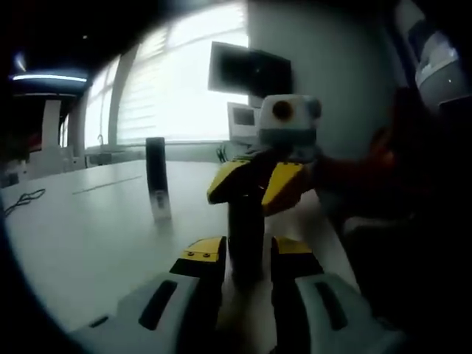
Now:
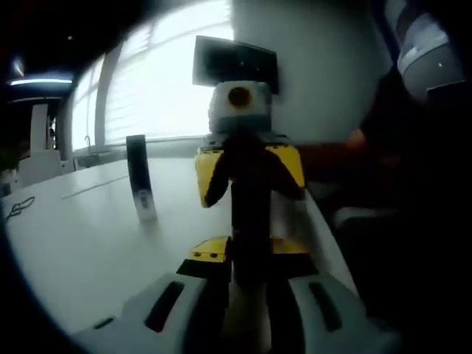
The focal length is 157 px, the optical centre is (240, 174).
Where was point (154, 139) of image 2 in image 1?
[168, 142]
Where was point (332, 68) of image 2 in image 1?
[346, 78]
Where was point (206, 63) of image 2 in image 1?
[222, 70]
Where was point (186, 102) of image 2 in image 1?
[202, 107]
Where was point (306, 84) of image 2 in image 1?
[320, 93]
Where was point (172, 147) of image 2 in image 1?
[185, 151]
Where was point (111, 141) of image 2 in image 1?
[124, 142]
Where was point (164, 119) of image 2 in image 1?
[179, 122]
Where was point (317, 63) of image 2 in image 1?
[331, 73]
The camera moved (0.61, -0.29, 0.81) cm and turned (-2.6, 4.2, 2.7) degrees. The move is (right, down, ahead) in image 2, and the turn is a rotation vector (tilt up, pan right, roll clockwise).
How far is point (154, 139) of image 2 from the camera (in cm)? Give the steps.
Same point in image 1: (168, 142)
Lens distortion: too large to triangulate
Depth by eye: about 127.1 cm
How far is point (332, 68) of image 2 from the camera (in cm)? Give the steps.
Same point in image 1: (346, 78)
Lens distortion: too large to triangulate
Depth by eye: about 86.8 cm
